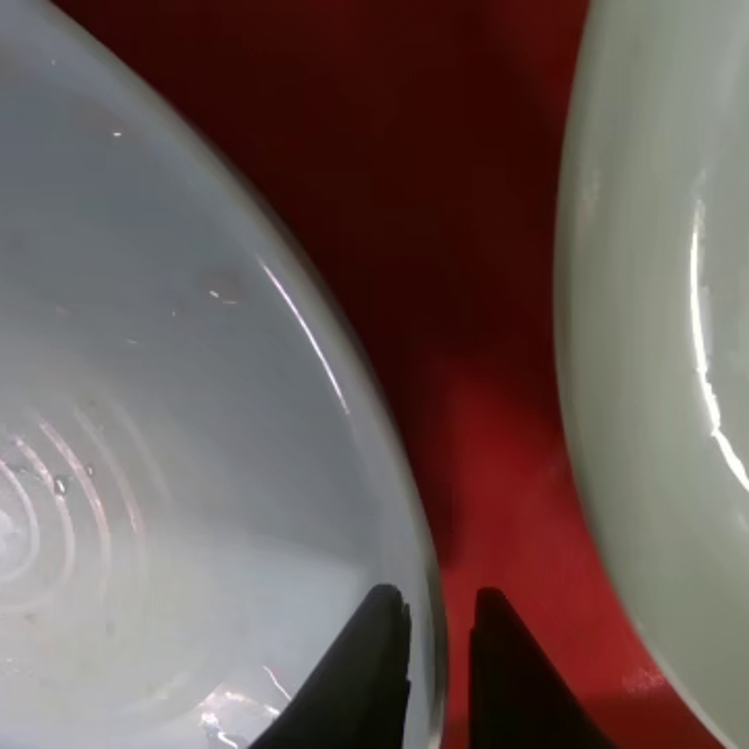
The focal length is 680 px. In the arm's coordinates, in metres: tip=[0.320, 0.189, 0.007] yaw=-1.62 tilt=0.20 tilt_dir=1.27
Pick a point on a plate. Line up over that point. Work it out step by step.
Plate: pixel (98, 519)
Spot straight below the gripper: (449, 559)
Gap right in the picture ≈ -0.064 m
Gap up in the picture ≈ -0.001 m
Picture right, in the arm's axes = (cos(yaw), sin(yaw)) = (cos(-1.62), sin(-1.62)) = (-0.049, -0.999)
Picture up, in the arm's axes = (-sin(yaw), cos(yaw)) = (0.999, -0.049)
Move = gap right × picture right + gap up × picture up = -0.064 × (-0.049, -0.999) + (-0.001) × (0.999, -0.049) = (0.002, 0.064) m
New position = tip + move = (0.320, 0.189) + (0.002, 0.064) = (0.322, 0.253) m
Length of the move = √(0.002² + 0.064²) = 0.064 m
Lined up to begin with (within 0.02 m)? 0.064 ≥ 0.02, so no
